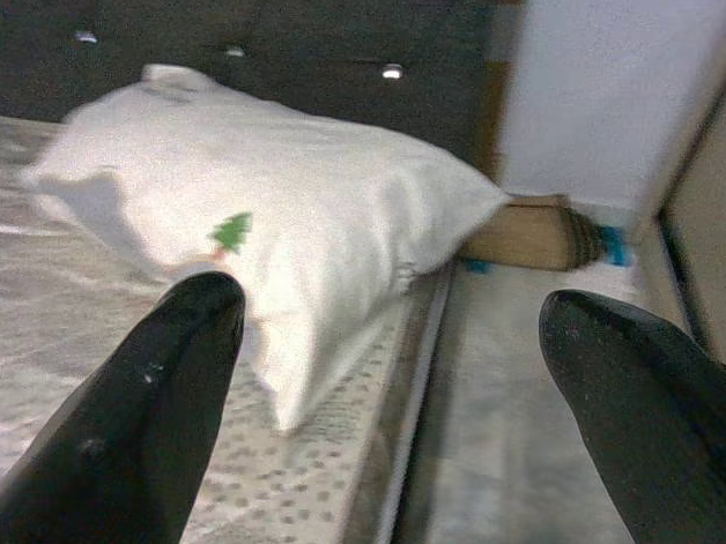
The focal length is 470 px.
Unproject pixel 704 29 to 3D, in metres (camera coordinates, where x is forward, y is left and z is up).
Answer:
(0.937, -0.684, 0.486)

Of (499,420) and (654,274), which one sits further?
(654,274)

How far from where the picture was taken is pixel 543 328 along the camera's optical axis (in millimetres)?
104

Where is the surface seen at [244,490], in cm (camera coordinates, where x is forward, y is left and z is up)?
(42.7, 10.7, -19.7)

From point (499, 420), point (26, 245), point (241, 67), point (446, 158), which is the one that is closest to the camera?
point (446, 158)

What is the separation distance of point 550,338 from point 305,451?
400 millimetres

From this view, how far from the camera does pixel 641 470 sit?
72mm

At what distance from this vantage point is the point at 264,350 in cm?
47.7

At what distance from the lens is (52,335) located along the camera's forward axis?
56.3cm

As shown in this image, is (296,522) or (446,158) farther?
(446,158)

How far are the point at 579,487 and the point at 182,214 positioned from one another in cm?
78.5

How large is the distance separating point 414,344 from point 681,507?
0.524m

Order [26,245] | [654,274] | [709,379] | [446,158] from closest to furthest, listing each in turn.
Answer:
1. [709,379]
2. [446,158]
3. [26,245]
4. [654,274]

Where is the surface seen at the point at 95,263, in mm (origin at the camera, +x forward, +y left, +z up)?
(659, 373, 11)

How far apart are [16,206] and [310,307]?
618 mm

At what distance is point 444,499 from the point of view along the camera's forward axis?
2.672ft

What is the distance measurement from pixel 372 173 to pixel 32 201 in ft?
1.985

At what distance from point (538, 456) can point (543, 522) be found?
11.0 cm

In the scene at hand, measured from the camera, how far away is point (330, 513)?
0.415 m

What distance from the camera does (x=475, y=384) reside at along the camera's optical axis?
955 millimetres

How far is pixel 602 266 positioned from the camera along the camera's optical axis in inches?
45.41

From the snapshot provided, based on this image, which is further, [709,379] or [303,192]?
[303,192]

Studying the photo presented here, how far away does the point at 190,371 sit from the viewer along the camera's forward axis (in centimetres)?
7.2
